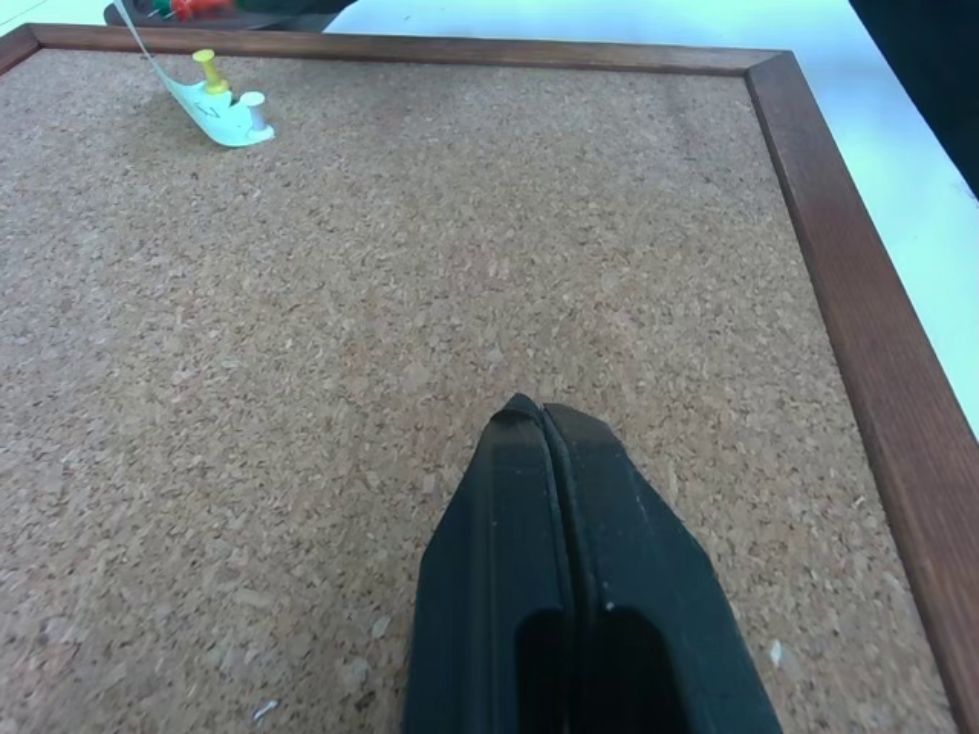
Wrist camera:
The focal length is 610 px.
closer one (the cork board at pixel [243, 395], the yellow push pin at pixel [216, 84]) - The cork board
